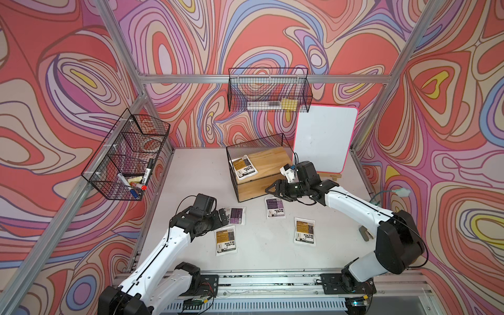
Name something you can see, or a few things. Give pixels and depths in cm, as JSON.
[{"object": "white eraser in basket", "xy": [269, 104], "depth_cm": 84.1}, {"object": "yellow sponge in basket", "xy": [293, 104], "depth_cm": 92.6}]
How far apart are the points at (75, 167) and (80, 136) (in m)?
0.103
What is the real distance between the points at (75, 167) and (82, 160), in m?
0.038
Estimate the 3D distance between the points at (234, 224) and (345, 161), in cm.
65.2
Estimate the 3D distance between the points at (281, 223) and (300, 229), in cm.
9.3
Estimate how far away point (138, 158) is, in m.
0.935
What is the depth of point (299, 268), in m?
0.806
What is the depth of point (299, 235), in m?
0.861
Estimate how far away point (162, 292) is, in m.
0.520
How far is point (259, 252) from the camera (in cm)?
83.0
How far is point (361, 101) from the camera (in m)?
1.027
